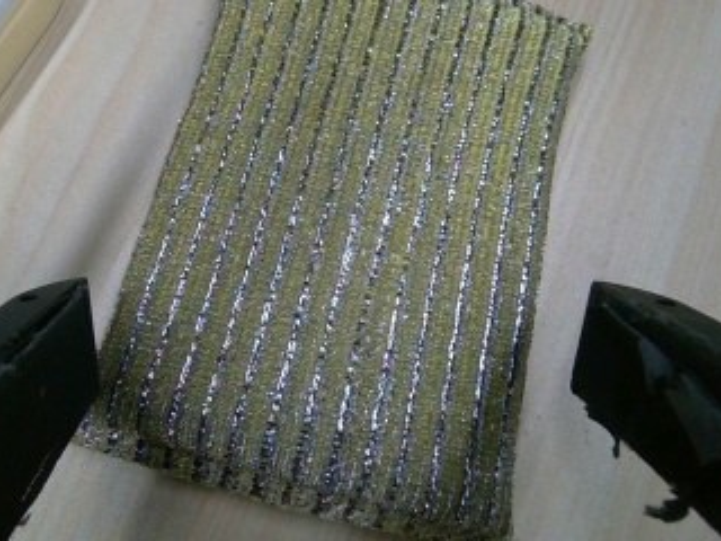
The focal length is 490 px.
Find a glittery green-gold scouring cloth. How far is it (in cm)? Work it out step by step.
Position in the image: (316, 348)
Endpoints: (147, 217), (536, 279)
Span in the image = sqrt((536 - 147)^2 + (279 - 217)^2) = 394 px
True span ≈ 9.5 cm
Depth = focal length * true span / span in the image = 490 * 9.5 / 394 = 11.8 cm
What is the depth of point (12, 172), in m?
0.123
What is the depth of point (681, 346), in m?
0.067
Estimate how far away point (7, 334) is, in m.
0.069
